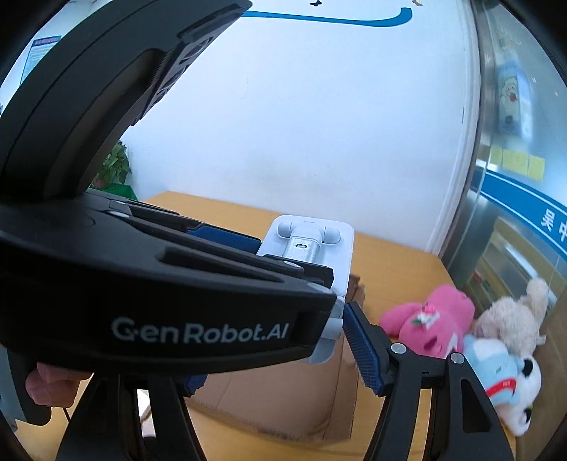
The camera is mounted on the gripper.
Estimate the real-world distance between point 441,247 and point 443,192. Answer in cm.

About 24.7 cm, straight-line.

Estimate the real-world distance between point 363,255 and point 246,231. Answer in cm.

About 40.6 cm, straight-line.

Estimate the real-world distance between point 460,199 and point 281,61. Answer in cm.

About 90.2 cm, straight-line.

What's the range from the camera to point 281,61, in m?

About 0.614 m.

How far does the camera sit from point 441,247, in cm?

Around 77.6 cm.

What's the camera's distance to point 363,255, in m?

About 0.703 m.

